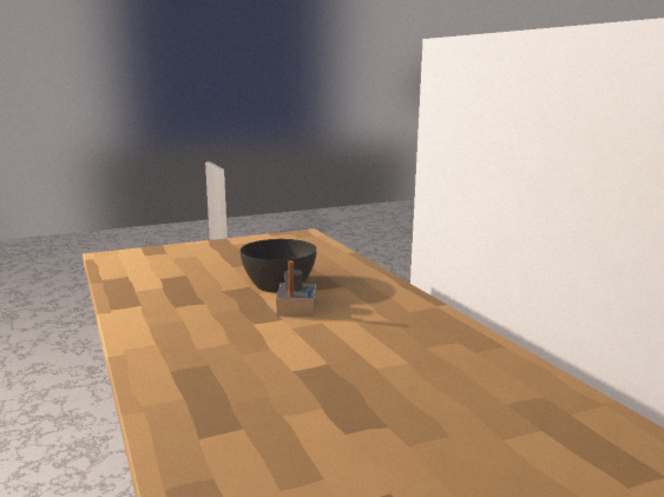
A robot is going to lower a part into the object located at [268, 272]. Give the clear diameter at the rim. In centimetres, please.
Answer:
13.2
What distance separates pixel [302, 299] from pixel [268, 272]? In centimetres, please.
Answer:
10.5
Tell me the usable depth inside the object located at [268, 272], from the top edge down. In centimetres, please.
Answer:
6.4
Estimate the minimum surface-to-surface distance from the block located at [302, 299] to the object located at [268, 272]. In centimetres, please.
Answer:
1.2
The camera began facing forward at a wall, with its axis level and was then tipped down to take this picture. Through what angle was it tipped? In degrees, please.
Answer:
16
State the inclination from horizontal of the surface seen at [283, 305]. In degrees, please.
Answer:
90
